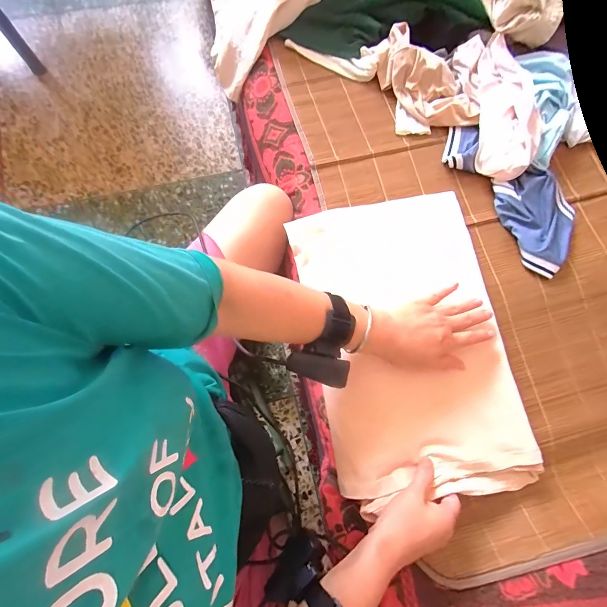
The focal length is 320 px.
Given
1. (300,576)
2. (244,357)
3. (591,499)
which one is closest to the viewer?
(300,576)

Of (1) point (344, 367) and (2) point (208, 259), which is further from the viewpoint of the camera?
(1) point (344, 367)

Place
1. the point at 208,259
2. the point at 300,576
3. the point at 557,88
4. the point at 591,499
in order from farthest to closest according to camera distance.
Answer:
1. the point at 557,88
2. the point at 591,499
3. the point at 300,576
4. the point at 208,259

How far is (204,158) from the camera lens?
0.987 m

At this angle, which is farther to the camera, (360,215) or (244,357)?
(244,357)

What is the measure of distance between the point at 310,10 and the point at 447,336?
58.9cm

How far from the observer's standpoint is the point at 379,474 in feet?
1.343

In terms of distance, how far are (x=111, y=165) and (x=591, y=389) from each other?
1219 mm

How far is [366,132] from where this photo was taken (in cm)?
54.9

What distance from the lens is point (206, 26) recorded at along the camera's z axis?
1031 millimetres

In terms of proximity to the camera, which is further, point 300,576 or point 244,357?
point 244,357

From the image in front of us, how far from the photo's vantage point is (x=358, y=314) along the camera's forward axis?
36.9 cm

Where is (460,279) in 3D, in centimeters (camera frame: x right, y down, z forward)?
(22.5, -3.5, 46.6)

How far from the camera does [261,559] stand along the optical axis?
0.428 meters

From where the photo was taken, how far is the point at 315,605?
12.50 inches

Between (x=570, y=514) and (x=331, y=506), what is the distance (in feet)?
1.079

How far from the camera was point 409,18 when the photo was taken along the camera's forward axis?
22.20 inches

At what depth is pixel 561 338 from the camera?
0.495m

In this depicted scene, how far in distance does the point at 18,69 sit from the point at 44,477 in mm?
1380

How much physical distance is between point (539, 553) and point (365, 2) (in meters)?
0.873

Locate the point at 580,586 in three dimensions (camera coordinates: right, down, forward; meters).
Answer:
(0.348, 0.355, 0.408)

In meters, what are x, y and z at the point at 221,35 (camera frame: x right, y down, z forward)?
(-0.152, -0.500, 0.605)

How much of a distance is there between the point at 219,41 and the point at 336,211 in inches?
16.45
